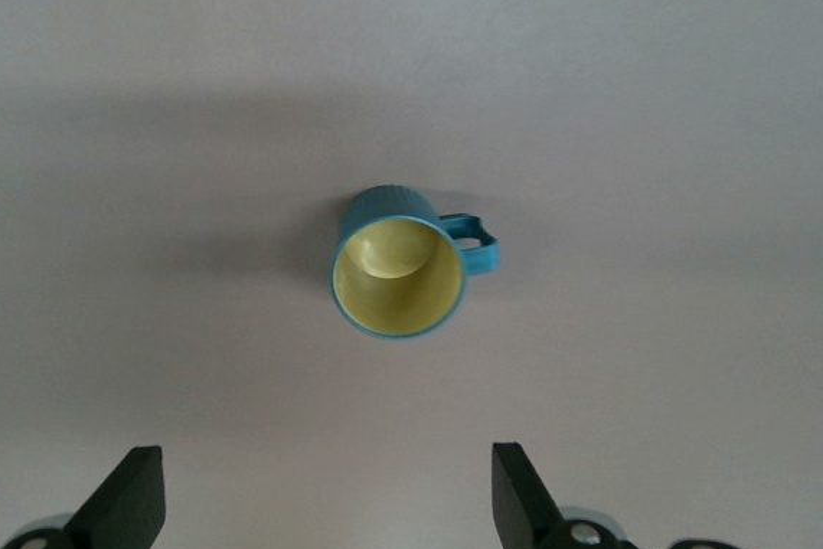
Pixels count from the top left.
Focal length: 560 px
TCP to the cup seen at (398, 278), side/vertical/depth components, in m? Leave out the unit. Use signs: + is right and down and forward.
Answer:
0.039, -0.005, 0.270
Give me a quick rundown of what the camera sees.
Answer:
A single mug with a handle sits on a plain, pale surface, its opening facing the camera. Two dark gripper fingers show at the bottom edge, apart and not touching the mug. Soft shadows fall on the surface around it.
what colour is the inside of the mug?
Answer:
yellow
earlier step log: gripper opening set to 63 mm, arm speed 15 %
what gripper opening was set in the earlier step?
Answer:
The gripper opening was set to 63 mm.
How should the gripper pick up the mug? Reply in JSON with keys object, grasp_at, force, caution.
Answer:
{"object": "mug", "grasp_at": "handle or rim wall", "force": "gentle but firm", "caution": "may be breakable, avoid knocking it over"}
